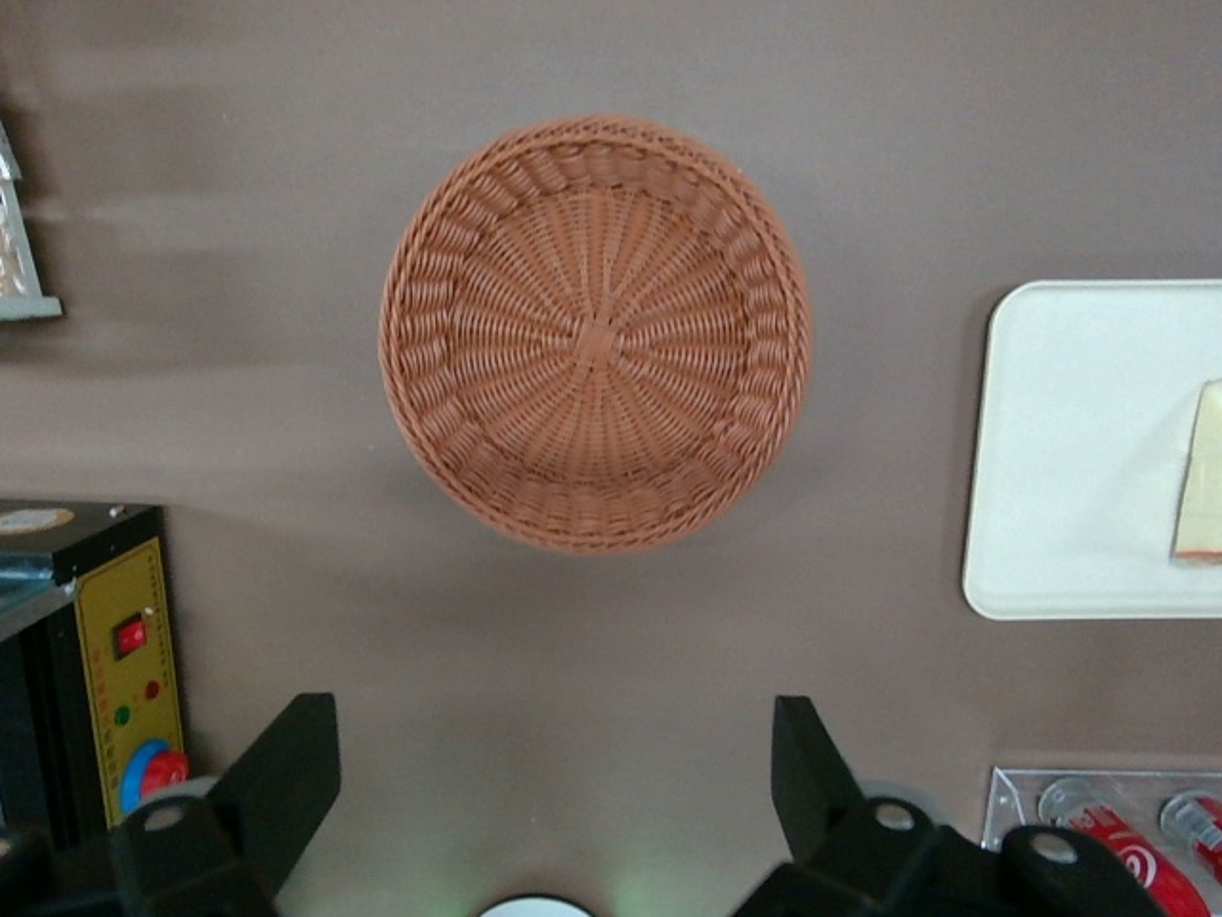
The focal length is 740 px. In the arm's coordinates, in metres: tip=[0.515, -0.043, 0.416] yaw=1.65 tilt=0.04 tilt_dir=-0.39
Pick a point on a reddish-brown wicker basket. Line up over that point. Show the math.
Reddish-brown wicker basket: pixel (596, 360)
Where the gripper would land: (606, 430)
Gap right in the image ~ -0.006 m
Gap up in the image ~ 0.053 m
Image right, in the arm's axes = (cos(yaw), sin(yaw)) = (cos(1.65), sin(1.65)) = (-0.079, 0.997)
Image up, in the arm's axes = (-sin(yaw), cos(yaw)) = (-0.997, -0.079)
Move = gap right * image right + gap up * image up = -0.006 * (-0.079, 0.997) + 0.053 * (-0.997, -0.079) = (-0.052, -0.010) m
Target = tip + move = (0.515, -0.043) + (-0.052, -0.010) = (0.463, -0.053) m
Distance to move = sqrt((-0.052)**2 + (-0.010)**2) = 0.053 m
Lined up already (within 0.02 m)? 0.053 >= 0.02, so no
